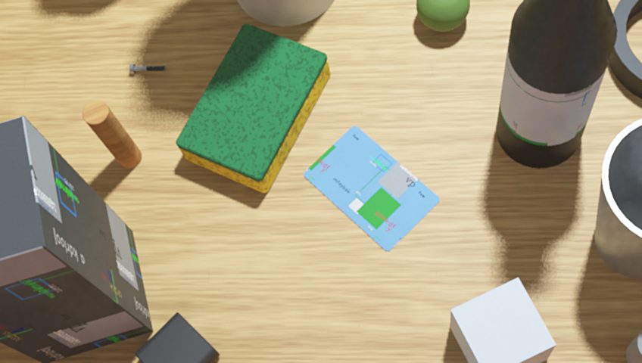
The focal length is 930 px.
What's the camera's distance to the sponge located at 254,107?
About 26.1in.
What's the camera's distance to the surface at 108,91?
About 28.1in.
What's the camera's distance to the cylinder located at 112,134?
About 25.0in.
